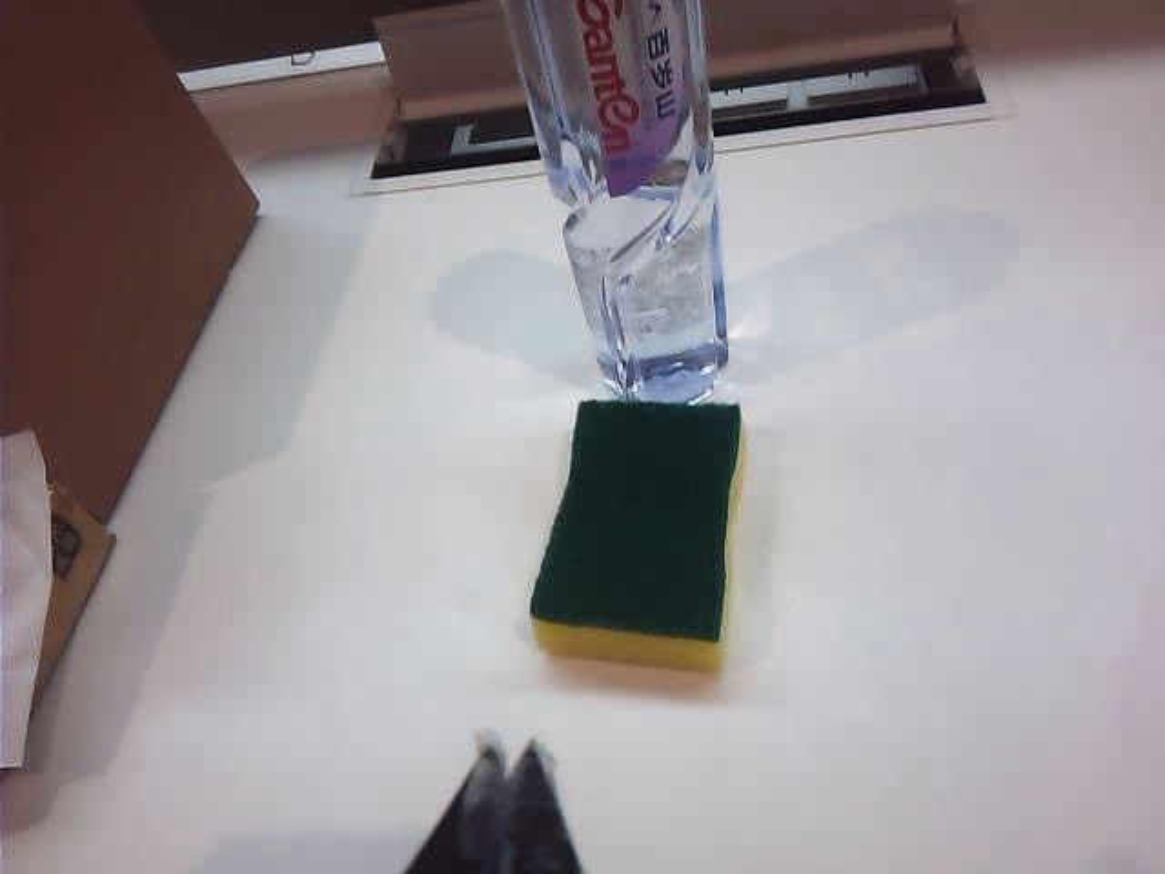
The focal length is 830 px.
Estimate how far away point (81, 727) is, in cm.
33.4
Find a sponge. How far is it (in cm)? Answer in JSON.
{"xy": [643, 528], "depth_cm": 31.2}
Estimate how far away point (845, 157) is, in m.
0.457
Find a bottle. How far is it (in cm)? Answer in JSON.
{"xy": [628, 181], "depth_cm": 27.9}
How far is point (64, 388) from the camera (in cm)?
37.0
